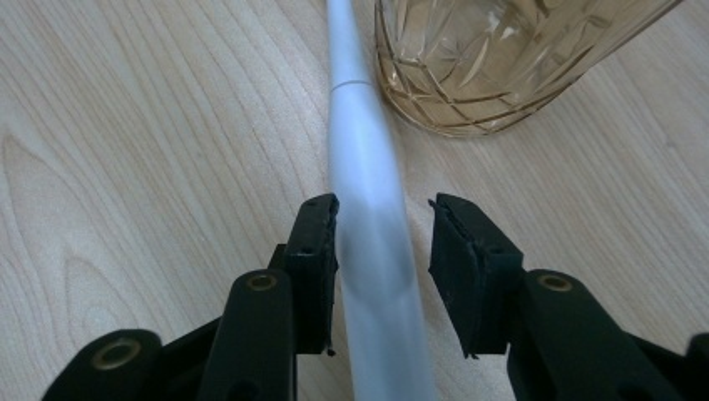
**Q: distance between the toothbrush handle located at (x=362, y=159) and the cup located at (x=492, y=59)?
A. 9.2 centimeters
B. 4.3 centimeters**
B. 4.3 centimeters

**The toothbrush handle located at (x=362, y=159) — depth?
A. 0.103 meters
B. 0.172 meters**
A. 0.103 meters

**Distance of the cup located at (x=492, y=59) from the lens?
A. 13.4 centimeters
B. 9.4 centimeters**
B. 9.4 centimeters

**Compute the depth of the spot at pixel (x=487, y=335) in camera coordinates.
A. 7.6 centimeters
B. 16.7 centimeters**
A. 7.6 centimeters

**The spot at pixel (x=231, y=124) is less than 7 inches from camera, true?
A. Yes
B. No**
A. Yes

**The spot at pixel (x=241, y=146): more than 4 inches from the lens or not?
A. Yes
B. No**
A. Yes

